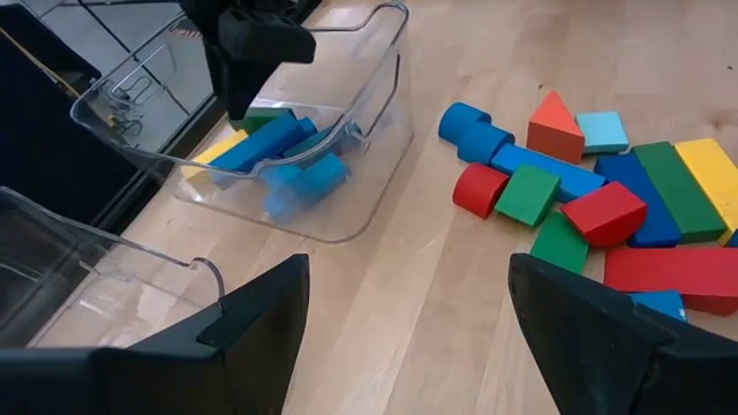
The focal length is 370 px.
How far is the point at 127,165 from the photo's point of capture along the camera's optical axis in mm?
389

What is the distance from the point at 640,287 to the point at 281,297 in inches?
8.35

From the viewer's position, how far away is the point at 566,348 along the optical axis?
78 mm

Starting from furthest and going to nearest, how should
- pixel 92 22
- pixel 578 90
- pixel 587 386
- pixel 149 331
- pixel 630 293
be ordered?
pixel 92 22
pixel 578 90
pixel 149 331
pixel 630 293
pixel 587 386

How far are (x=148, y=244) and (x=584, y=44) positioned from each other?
45.1cm

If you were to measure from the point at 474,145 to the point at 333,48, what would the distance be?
0.259 metres

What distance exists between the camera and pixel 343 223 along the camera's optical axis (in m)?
0.297

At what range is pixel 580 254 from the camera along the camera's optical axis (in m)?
0.221

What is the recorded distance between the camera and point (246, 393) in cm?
6.9

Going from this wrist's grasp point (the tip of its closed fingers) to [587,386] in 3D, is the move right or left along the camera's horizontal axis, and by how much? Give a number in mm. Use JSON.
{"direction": "right", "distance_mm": 32}

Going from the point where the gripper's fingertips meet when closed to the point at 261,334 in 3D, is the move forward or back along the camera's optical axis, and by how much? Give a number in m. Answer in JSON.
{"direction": "back", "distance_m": 0.035}

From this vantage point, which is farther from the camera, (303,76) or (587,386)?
(303,76)

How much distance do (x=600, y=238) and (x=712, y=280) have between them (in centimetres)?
5.4

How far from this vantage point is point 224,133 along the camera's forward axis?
412 mm

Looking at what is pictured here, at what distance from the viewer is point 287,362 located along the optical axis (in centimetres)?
8.9

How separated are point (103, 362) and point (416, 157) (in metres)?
0.298

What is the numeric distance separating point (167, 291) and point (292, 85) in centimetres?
26.2

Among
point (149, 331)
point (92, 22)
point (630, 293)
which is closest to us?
point (630, 293)

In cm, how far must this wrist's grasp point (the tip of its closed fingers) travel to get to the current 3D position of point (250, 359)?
5.2

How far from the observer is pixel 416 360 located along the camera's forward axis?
0.729ft

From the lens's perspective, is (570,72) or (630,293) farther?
(570,72)

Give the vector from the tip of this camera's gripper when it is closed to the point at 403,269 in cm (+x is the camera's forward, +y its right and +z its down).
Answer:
(15.2, 1.1, 2.1)

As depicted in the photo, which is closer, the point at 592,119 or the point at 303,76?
the point at 592,119

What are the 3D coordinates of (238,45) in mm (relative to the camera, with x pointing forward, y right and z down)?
(218, -79, -97)

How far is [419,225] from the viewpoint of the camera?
0.280 meters

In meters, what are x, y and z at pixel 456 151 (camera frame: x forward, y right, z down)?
(0.315, 0.071, -0.051)

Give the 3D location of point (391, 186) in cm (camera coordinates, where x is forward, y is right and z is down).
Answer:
(30.8, 1.6, -2.1)
